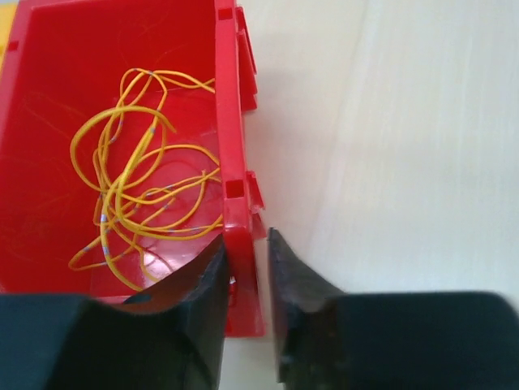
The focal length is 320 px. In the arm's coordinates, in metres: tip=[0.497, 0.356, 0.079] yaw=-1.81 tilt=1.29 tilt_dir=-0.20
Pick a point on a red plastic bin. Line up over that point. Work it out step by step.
Red plastic bin: at (73, 48)
Where the gripper would land: (249, 238)
Error right in the picture ≈ -0.104 m
Error up in the picture ≈ 0.117 m
Picture right, in the arm's axes = (cos(yaw), sin(yaw)) = (cos(-1.81), sin(-1.81)) = (-0.237, -0.972)
Picture up, in the arm's axes = (-sin(yaw), cos(yaw)) = (0.972, -0.237)
Move = error right · picture right + error up · picture up = -0.104 · (-0.237, -0.972) + 0.117 · (0.972, -0.237) = (0.138, 0.073) m
Target = tip + move = (0.497, 0.356) + (0.138, 0.073) = (0.635, 0.429) m
Distance to move = √(0.138² + 0.073²) = 0.156 m
Lined up already (within 0.02 m)? 0.156 ≥ 0.02, so no
